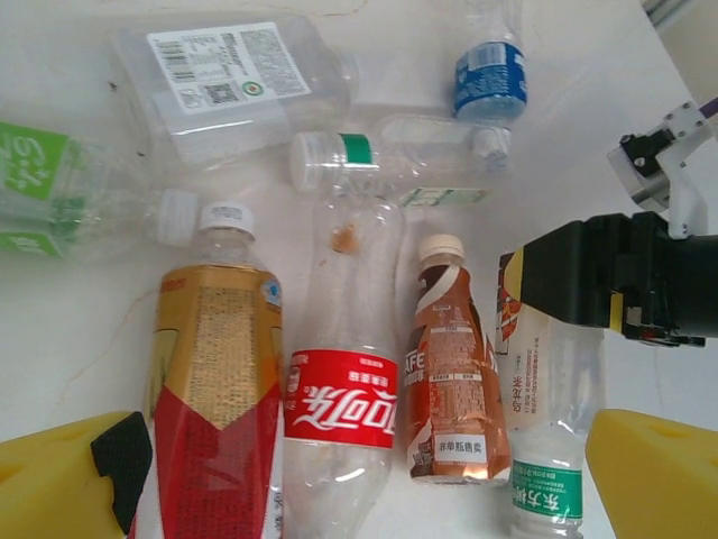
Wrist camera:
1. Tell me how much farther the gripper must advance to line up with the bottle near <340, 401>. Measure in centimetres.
About 10 cm
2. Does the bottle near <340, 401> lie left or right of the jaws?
Left
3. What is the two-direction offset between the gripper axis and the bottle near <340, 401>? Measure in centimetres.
Left 1 cm and down 8 cm
